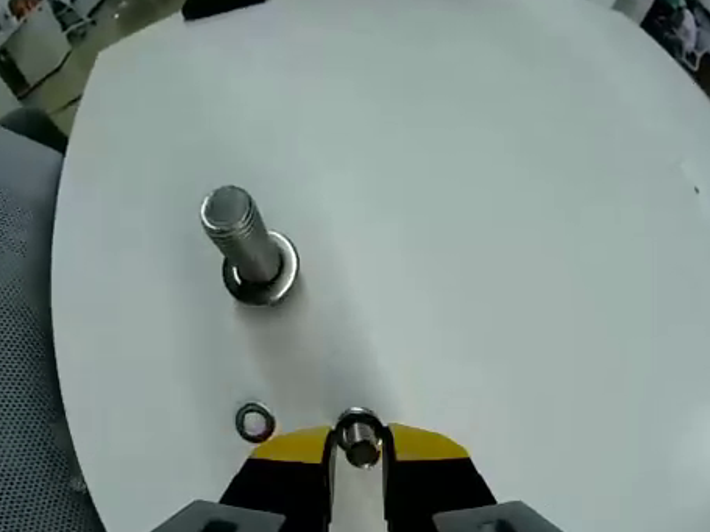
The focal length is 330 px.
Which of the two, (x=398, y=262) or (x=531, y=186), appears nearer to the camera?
(x=398, y=262)

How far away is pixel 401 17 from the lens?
0.917 feet

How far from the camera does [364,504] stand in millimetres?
124

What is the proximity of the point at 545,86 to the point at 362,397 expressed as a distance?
314 mm

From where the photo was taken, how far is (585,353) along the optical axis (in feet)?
0.50

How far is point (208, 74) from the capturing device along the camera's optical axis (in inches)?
9.22

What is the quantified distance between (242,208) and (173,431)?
119 millimetres

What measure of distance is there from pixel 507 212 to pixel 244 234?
0.15m

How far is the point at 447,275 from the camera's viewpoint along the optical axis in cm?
16.8

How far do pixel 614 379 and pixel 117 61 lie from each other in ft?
1.83

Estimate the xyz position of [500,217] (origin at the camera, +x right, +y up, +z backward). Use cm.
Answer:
(8.7, 3.0, -18.3)

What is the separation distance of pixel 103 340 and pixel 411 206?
19.6 centimetres

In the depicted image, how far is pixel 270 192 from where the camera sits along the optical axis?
18.4cm

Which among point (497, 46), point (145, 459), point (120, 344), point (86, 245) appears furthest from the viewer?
point (497, 46)

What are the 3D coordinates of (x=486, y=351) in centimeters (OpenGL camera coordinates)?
(6.6, -4.2, -15.3)

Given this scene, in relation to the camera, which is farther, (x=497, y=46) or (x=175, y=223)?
(x=497, y=46)

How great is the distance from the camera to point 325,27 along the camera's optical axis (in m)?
0.26

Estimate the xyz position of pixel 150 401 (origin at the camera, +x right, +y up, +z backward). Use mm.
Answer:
(-106, -69, -136)

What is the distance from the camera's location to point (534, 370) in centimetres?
15.0

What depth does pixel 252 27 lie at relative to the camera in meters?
0.27

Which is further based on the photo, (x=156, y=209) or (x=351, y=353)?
(x=156, y=209)

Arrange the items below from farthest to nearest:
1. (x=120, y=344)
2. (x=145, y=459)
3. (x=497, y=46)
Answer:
(x=497, y=46), (x=120, y=344), (x=145, y=459)

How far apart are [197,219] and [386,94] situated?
0.16 metres
